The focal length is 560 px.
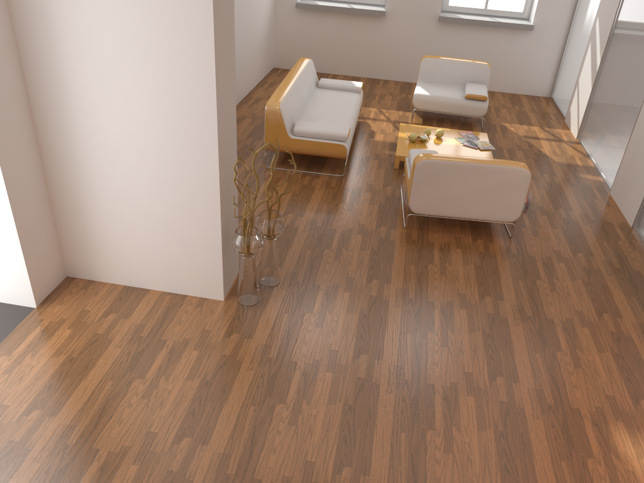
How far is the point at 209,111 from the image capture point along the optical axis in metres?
3.05

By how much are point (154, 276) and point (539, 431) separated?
8.24ft

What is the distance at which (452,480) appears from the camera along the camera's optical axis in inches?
105

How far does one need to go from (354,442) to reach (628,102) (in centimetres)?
457

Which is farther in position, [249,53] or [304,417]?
[249,53]

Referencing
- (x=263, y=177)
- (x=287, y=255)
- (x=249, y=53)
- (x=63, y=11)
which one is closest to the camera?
(x=63, y=11)

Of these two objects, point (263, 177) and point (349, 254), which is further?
point (263, 177)

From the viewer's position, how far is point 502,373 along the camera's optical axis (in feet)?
10.8

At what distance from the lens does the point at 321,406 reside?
118 inches

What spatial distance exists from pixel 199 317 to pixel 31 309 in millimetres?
2005

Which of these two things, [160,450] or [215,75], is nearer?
[160,450]

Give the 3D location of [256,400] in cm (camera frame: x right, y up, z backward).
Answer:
(-35, -86, -300)

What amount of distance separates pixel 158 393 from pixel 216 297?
0.86 m

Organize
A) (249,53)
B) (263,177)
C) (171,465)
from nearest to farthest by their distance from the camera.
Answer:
(171,465) < (263,177) < (249,53)

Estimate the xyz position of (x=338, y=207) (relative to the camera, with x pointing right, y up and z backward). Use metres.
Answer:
(0.14, 0.30, -4.96)

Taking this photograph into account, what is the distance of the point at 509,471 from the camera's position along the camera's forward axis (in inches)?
107

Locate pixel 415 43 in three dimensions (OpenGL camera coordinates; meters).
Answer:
(1.40, 2.97, -8.34)

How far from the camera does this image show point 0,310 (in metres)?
4.31

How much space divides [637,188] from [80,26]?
461cm

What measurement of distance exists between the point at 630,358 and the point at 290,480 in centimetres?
229

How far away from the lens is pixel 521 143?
6628 mm

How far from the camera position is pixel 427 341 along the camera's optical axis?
11.5 ft

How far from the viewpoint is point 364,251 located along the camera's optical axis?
436 centimetres
